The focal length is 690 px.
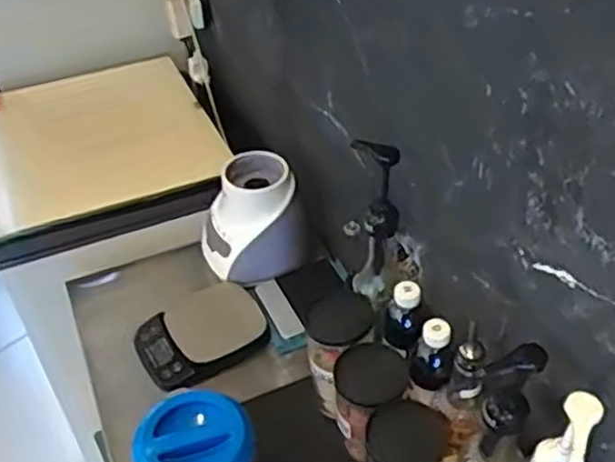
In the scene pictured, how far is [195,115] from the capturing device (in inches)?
62.87

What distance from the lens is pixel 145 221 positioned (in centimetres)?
128.8

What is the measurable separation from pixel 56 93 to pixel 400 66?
2.607 ft

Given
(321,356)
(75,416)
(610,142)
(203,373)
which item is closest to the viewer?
(610,142)

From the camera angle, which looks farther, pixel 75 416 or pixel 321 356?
pixel 75 416

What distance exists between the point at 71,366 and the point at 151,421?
834 millimetres

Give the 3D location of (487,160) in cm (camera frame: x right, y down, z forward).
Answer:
(17.9, -7.0, 69.1)

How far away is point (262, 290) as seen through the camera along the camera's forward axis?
1.195 meters

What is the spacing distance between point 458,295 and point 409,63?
492 mm

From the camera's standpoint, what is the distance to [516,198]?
2.158 feet

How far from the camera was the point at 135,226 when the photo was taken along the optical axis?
130.0 centimetres

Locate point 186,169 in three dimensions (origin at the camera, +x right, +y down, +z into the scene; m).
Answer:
(-0.269, -0.136, 1.551)

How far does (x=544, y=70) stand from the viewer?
1.892 ft

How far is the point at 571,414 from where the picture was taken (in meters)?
0.613

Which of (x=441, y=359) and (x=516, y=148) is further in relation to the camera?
(x=441, y=359)

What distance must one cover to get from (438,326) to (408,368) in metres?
0.081

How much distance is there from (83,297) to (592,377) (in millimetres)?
843

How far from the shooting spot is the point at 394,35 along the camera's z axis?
112.5 centimetres

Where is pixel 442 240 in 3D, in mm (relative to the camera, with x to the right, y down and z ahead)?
(163, 12, 833)

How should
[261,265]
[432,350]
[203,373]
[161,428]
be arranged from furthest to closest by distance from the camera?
[261,265] → [203,373] → [432,350] → [161,428]

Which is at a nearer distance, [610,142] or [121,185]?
[610,142]

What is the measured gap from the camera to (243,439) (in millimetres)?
745

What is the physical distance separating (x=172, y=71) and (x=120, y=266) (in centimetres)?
55.7
